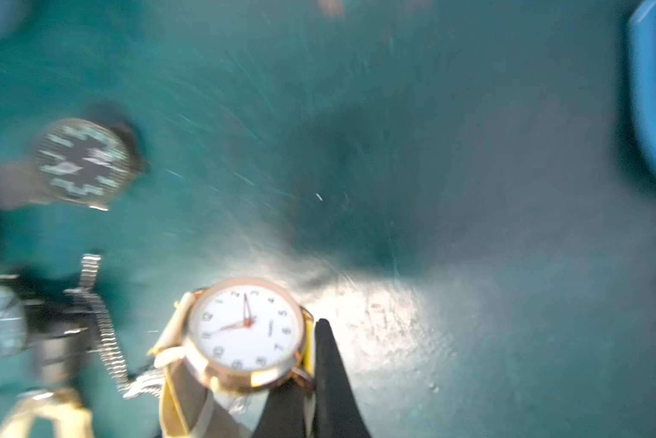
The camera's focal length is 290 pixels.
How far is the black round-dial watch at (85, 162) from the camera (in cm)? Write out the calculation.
Actual span: about 3.9 cm
Edges: (71, 202), (99, 124)
Apparent span = sqrt((99 - 71)^2 + (202 - 124)^2) = 83 px
Distance from the camera = focal length * actual span / apparent span = 290 * 3.9 / 83 = 13.6 cm
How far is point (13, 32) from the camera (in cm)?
16.6
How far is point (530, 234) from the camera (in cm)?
12.9
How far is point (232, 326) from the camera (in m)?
0.071
